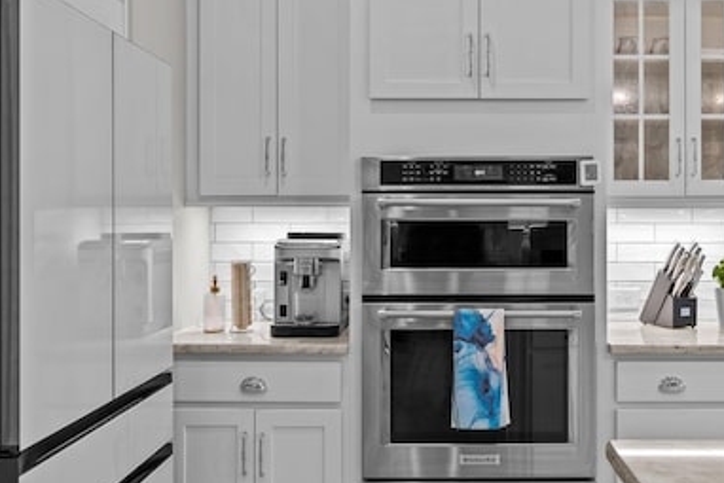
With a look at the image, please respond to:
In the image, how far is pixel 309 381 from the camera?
3373 millimetres

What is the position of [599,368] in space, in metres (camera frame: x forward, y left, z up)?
(3.31, -0.79, -0.42)

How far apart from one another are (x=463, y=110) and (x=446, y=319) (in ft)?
2.32

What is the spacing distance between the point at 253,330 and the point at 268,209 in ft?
1.67

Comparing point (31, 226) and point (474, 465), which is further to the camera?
point (474, 465)

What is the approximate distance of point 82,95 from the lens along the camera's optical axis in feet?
5.94

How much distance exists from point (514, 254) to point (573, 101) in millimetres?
558

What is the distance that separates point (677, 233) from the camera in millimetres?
3906

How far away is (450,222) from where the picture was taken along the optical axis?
3344 mm

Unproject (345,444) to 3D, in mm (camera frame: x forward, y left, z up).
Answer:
(3376, 51, -672)

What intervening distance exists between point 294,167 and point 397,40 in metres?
0.63

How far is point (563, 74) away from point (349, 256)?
968 millimetres

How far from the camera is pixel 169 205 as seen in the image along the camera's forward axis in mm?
2374

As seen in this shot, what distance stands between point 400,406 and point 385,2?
4.43ft

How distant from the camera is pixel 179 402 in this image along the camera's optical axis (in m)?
3.41

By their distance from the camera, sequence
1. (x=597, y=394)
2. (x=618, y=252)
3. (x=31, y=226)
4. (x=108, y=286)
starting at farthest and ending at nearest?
1. (x=618, y=252)
2. (x=597, y=394)
3. (x=108, y=286)
4. (x=31, y=226)

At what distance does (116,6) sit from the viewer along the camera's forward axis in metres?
2.94

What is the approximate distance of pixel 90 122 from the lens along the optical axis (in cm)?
184

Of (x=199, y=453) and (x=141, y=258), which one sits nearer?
(x=141, y=258)

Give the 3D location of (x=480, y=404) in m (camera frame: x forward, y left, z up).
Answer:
(3.26, -0.38, -0.53)

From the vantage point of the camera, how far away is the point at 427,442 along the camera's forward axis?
335cm

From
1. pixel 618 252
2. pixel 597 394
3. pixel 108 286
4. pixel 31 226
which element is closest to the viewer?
pixel 31 226
